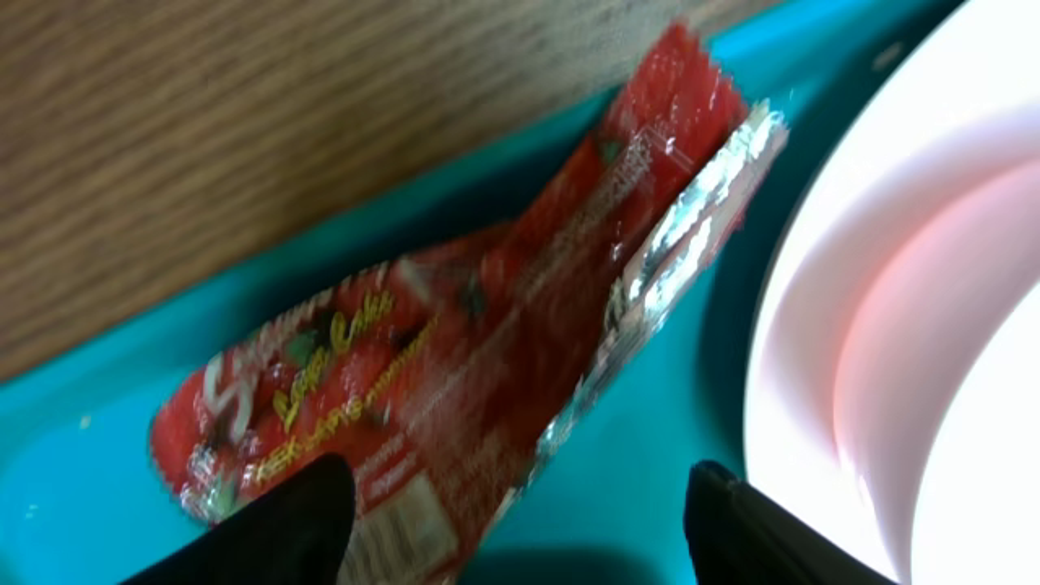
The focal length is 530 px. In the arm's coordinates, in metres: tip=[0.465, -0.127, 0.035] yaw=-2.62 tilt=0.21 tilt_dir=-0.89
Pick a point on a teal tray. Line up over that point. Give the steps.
Teal tray: at (91, 519)
Spot straight below the gripper: (516, 479)
Offset right in the picture ≈ -0.117 m
Offset up in the picture ≈ -0.040 m
Picture right, in the arm's axes = (cos(yaw), sin(yaw)) = (cos(-2.62), sin(-2.62)) = (-0.867, -0.498)
Picture up, in the arm's axes = (-sin(yaw), cos(yaw)) = (0.498, -0.867)
Move = offset right × picture right + offset up × picture up = -0.117 × (-0.867, -0.498) + (-0.040) × (0.498, -0.867) = (0.082, 0.093) m
New position = tip + move = (0.465, -0.127) + (0.082, 0.093) = (0.547, -0.034) m
Length of the move = √(0.082² + 0.093²) = 0.124 m
Lined up before moving (within 0.02 m)? 0.124 ≥ 0.02, so no
